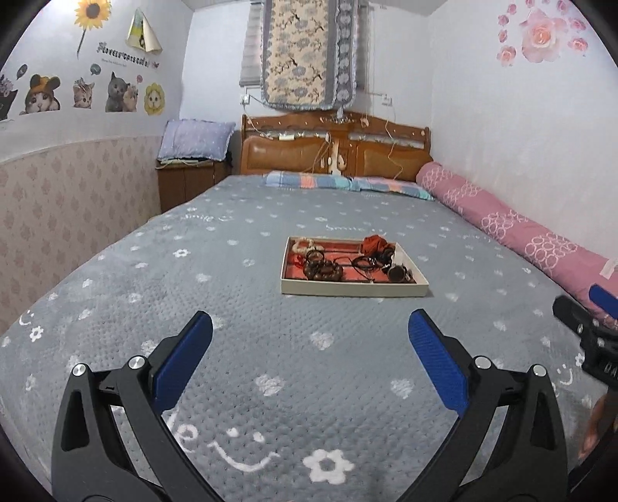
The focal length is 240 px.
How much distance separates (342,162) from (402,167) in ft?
1.78

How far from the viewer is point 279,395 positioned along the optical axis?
0.27m

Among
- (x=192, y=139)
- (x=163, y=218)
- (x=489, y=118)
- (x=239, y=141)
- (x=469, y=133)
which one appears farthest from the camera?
(x=239, y=141)

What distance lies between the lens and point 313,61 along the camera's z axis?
1697 mm

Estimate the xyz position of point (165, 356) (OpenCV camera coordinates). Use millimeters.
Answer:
(-54, 41, 71)

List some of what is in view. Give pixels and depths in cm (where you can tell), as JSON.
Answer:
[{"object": "cream-rimmed tray", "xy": [353, 289], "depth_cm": 48.4}, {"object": "long pink bolster", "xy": [514, 228], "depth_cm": 82.5}, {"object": "wooden nightstand", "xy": [186, 181], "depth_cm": 179.6}, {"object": "orange scrunchie", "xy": [376, 243], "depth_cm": 64.1}, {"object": "wooden headboard", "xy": [335, 146], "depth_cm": 196.5}, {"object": "pale bead bracelet", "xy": [305, 244]}]

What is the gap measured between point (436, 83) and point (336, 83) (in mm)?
1006

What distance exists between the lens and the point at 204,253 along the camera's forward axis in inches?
24.29

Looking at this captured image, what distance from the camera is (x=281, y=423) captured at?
225 mm

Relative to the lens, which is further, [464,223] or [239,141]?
[239,141]

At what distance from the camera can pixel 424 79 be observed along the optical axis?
5.738ft

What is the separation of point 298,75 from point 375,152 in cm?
99.6

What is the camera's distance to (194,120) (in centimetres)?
179.6

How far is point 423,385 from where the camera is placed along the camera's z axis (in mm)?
278

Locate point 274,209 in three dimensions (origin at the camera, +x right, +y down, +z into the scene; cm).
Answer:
(-16.1, -17.4, 110.1)

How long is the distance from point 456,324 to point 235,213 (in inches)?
35.29

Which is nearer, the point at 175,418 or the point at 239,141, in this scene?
the point at 175,418

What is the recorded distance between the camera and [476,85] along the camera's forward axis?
3.686 ft
